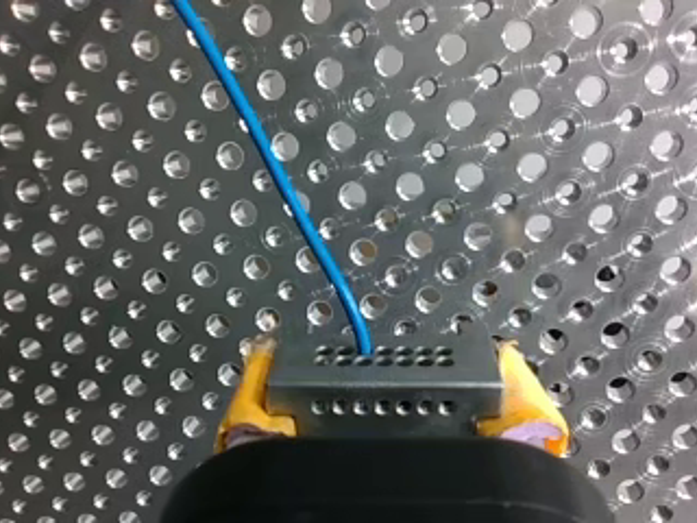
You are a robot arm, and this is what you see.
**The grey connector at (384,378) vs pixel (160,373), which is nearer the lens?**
The grey connector at (384,378).

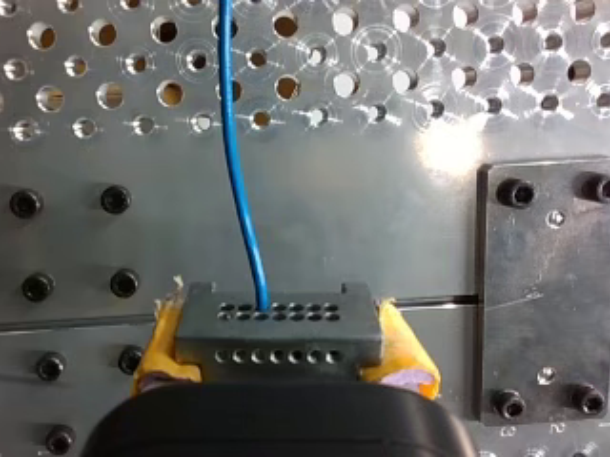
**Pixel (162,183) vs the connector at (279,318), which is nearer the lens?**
The connector at (279,318).

